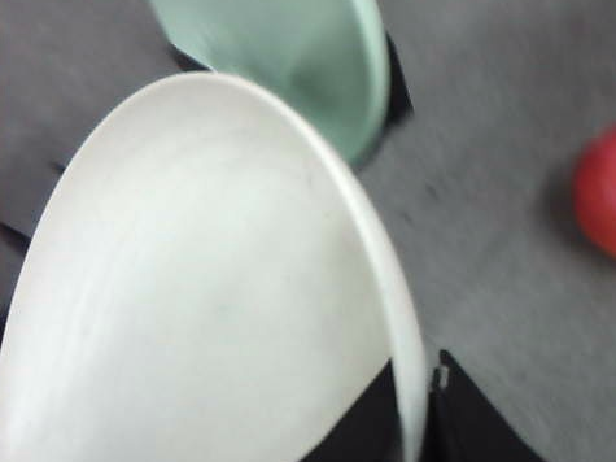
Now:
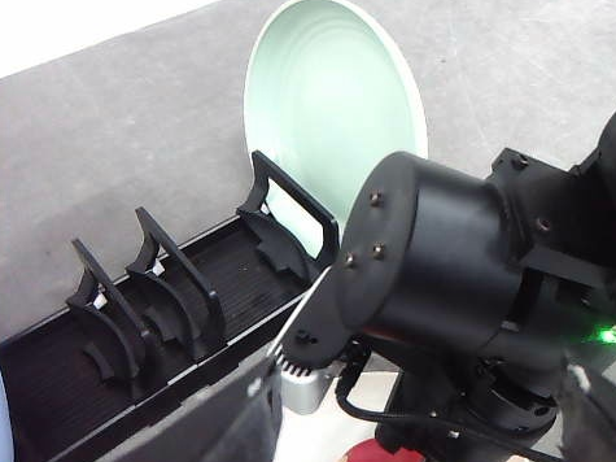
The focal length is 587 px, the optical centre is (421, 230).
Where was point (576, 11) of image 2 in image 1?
out of view
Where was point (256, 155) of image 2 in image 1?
[179, 52]
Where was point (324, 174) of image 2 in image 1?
[266, 53]
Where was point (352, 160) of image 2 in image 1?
[289, 31]
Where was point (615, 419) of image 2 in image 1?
on the gripper
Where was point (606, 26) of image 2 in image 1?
out of view
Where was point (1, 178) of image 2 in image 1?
out of view
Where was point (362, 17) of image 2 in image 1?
out of view
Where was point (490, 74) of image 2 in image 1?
out of view
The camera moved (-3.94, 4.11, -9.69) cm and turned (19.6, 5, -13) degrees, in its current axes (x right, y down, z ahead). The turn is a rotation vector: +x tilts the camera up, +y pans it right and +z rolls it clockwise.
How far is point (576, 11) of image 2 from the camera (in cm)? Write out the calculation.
Same point in image 1: out of view, so can't triangulate
Estimated depth ≈ 78.4 cm
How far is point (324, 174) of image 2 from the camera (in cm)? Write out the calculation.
Same point in image 1: (266, 53)
Lens distortion: small
Corrected for the turn = (266, 53) rotated by (-19.6, -5, 13) degrees = (240, 221)
Parallax in x = 240 - 324 = -84 px
Pixels from centre = 240 - 421 = -181 px
Depth = (focal length × move right - pixels from centre × move ahead) / parallax = (587 × (-3.94) - (-181) × (-9.69)) / (-84) = (-2312.78 - 1753.89) / (-84) = -4066.67 / (-84) = 48.4 cm
